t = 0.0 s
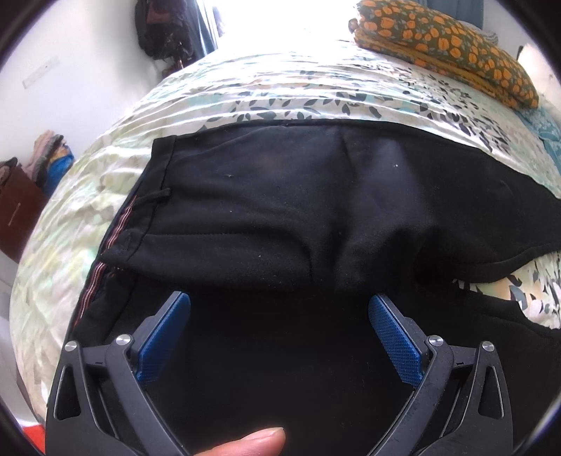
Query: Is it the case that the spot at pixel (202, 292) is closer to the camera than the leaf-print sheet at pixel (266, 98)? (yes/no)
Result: yes
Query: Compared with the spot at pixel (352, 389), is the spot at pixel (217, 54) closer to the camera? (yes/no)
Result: no
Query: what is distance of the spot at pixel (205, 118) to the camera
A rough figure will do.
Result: Its depth is about 11 inches.
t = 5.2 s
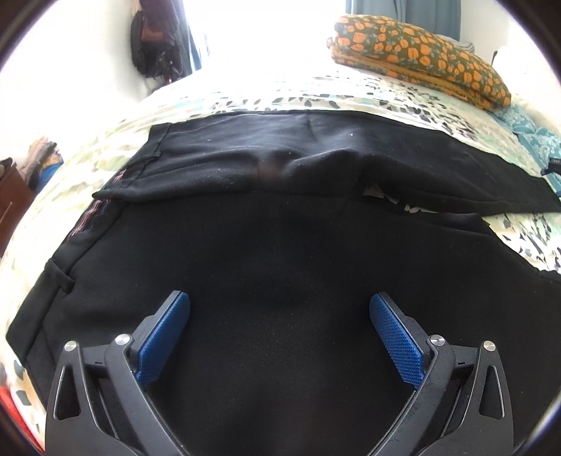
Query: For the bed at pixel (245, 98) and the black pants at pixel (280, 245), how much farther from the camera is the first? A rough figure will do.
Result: Depth difference is 9 inches.
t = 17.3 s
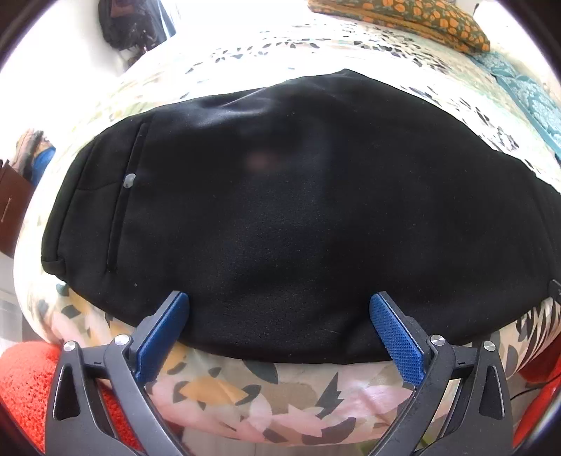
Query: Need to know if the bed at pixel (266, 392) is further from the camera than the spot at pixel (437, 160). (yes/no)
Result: no
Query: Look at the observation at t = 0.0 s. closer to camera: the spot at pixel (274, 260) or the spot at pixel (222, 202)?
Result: Closer: the spot at pixel (274, 260)
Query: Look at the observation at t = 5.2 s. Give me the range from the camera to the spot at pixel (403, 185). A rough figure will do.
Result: Looks like 5 inches.
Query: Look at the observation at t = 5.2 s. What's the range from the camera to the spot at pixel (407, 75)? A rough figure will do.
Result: Around 24 inches.
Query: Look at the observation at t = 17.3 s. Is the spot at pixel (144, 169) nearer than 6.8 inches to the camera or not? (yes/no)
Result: yes
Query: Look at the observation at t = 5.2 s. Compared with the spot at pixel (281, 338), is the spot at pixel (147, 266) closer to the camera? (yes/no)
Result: no
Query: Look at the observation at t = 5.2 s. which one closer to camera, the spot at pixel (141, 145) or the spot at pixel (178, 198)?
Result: Pretty sure it's the spot at pixel (178, 198).
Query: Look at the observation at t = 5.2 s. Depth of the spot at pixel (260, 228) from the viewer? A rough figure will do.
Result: 5 inches, roughly.
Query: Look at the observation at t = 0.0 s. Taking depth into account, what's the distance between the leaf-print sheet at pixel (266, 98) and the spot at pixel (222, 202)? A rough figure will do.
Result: Looks like 9 inches.
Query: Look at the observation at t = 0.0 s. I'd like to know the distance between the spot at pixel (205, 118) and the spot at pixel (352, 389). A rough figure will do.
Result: 14 inches or so.
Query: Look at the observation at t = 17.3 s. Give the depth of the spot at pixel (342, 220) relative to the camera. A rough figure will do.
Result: Depth: 5 inches.
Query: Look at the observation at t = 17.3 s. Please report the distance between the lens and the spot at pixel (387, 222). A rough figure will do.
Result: Roughly 5 inches from the viewpoint.
